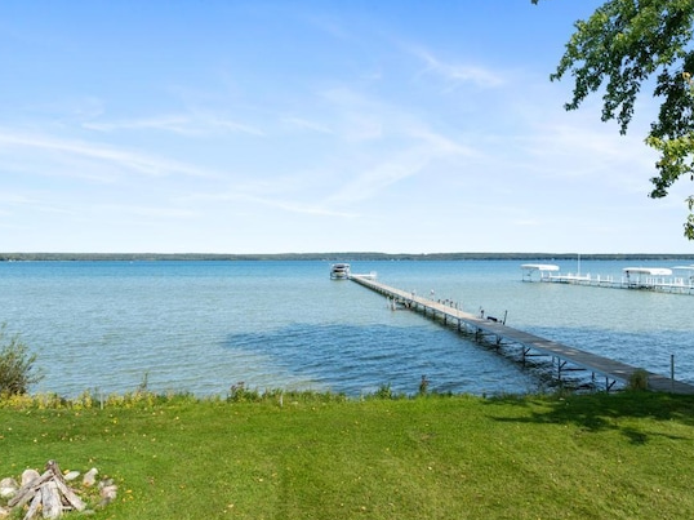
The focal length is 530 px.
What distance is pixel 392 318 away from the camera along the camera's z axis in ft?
159

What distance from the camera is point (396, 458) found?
1100cm

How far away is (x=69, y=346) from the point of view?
110 feet

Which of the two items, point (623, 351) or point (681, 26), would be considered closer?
point (681, 26)

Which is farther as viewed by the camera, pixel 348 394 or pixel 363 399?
pixel 348 394

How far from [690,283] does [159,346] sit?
77647mm

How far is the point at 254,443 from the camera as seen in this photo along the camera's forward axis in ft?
39.1

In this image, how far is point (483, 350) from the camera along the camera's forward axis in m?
33.6

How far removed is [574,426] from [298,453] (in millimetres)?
6766

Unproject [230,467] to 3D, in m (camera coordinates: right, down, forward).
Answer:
(-2.32, 4.14, 10.56)

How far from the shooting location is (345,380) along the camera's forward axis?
78.6ft

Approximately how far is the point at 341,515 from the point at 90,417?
851 centimetres

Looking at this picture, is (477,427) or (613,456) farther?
(477,427)

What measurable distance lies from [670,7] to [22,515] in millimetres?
15871

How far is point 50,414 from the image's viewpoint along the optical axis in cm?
1413

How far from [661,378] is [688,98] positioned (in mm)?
9965

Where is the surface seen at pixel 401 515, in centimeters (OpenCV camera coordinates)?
(91, 420, 865)

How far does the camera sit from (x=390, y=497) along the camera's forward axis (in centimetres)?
929

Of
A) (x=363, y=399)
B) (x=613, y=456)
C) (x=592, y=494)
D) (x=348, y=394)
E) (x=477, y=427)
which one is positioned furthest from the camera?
(x=348, y=394)

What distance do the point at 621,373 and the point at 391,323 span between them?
974 inches

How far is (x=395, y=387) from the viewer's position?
877 inches

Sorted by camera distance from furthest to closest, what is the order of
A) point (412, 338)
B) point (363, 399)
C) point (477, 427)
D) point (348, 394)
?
point (412, 338) > point (348, 394) > point (363, 399) > point (477, 427)

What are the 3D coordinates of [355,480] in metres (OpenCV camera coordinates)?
(0.16, 4.16, 9.94)
